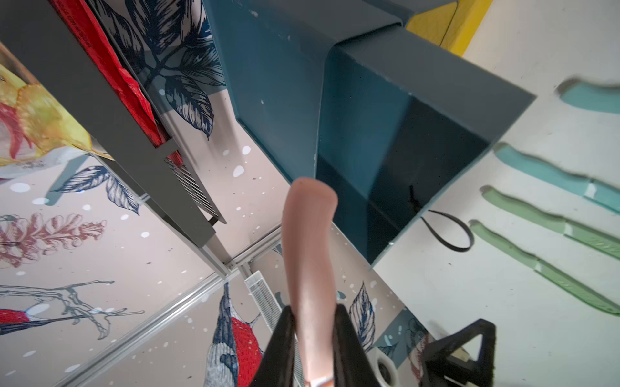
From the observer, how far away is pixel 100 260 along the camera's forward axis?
0.476 metres

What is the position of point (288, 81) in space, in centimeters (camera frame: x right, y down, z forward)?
(-1.8, -8.5, 17.9)

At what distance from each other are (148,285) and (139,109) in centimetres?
57.4

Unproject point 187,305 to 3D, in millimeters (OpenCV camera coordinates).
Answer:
(-406, 353, 718)

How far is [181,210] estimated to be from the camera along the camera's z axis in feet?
1.002

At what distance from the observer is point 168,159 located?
26.3 centimetres

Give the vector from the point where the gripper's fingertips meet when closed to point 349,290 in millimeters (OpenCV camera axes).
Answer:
(135, 273, 663)

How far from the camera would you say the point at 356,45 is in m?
0.131

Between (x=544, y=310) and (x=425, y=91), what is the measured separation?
1.389ft

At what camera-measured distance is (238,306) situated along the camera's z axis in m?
0.731

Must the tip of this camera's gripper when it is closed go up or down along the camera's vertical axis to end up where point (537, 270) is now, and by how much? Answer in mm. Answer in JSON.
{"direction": "down", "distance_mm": 53}

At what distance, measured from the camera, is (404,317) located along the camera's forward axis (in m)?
0.712

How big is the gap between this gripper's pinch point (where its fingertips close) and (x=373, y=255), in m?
0.165

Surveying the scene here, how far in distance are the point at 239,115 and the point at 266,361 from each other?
326 mm

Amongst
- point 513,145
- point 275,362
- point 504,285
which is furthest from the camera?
point 504,285

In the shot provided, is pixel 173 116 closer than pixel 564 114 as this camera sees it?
No

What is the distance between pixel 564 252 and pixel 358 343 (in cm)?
36.3

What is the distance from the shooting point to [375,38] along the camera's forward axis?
13.6 centimetres

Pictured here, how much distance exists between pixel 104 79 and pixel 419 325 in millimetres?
879

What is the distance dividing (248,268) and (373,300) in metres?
0.446

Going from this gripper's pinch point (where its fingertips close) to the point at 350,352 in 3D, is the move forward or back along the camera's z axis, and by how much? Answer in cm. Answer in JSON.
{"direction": "back", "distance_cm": 2.7}

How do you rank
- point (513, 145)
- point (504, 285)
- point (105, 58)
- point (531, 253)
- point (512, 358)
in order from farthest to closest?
point (512, 358), point (504, 285), point (531, 253), point (513, 145), point (105, 58)

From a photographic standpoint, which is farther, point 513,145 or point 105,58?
point 513,145

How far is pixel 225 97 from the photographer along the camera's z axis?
439mm

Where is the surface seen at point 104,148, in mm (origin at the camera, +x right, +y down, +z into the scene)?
(-192, -37, 202)

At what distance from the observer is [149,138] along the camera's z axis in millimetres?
233
